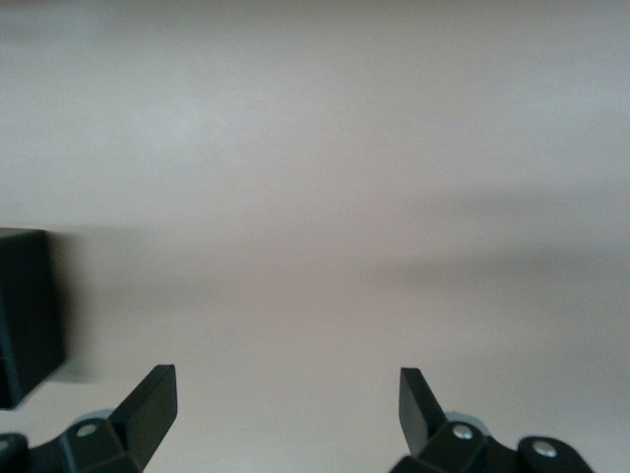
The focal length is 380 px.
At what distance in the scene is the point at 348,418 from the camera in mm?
576

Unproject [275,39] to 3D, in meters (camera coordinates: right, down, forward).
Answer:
(-0.052, -0.244, 0.466)

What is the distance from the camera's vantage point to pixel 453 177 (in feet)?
1.570

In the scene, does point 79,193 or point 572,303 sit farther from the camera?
point 79,193

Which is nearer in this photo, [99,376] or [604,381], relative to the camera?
[604,381]

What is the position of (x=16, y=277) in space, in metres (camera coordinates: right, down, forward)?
(-0.401, 0.052, 0.503)

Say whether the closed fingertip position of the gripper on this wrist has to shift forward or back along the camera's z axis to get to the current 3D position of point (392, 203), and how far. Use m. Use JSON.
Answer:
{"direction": "forward", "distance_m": 0.331}

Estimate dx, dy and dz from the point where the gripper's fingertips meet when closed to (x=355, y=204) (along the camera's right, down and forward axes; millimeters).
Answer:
(61, -104, 336)

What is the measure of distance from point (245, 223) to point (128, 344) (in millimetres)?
280

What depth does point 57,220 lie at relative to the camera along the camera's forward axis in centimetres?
55.7

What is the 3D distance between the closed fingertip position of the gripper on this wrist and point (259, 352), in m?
0.425

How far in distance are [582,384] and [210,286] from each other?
0.539 meters

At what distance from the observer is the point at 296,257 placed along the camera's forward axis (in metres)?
0.527

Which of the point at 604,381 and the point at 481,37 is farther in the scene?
the point at 604,381

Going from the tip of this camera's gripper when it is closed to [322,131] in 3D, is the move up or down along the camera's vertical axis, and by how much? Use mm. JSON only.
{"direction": "up", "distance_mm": 195}

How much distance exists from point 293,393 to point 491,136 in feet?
1.483

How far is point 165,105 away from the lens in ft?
1.641

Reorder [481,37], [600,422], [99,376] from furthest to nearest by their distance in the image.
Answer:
[99,376] > [600,422] > [481,37]

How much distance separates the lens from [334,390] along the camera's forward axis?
567 mm

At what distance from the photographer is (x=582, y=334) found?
19.87 inches

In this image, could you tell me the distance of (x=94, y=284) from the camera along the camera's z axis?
574mm

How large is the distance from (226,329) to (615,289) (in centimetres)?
53.0

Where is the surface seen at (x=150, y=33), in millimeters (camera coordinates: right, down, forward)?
(-214, -260, 482)

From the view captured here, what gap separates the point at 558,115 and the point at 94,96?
0.591 m

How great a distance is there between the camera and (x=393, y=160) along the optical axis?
0.482 meters

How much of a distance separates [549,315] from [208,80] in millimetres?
545

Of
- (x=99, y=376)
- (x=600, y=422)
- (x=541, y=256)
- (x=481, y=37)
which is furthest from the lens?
(x=99, y=376)
